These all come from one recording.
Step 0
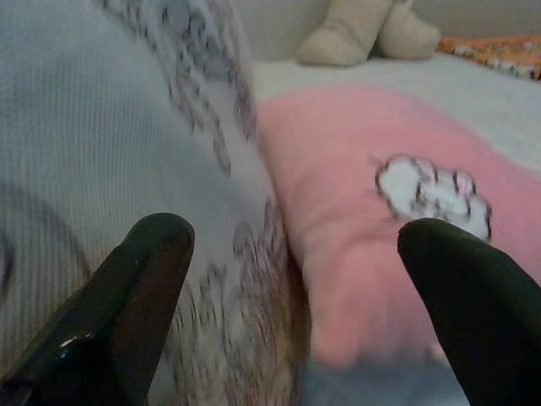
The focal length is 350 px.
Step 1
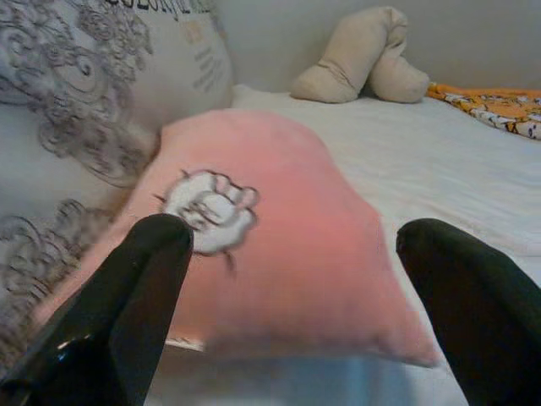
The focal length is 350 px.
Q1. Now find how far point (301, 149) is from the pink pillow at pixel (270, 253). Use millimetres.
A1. About 162 millimetres, straight-line.

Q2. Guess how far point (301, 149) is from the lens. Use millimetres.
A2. Approximately 371 millimetres.

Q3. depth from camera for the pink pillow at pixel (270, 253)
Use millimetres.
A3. About 243 millimetres.

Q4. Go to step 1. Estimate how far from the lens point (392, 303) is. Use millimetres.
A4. Estimated at 258 millimetres.

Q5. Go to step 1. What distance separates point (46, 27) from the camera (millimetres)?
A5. Estimated at 287 millimetres.

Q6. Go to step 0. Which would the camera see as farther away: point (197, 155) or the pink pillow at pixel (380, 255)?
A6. The pink pillow at pixel (380, 255) is more distant.

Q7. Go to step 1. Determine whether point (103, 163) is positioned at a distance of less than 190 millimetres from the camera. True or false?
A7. False.

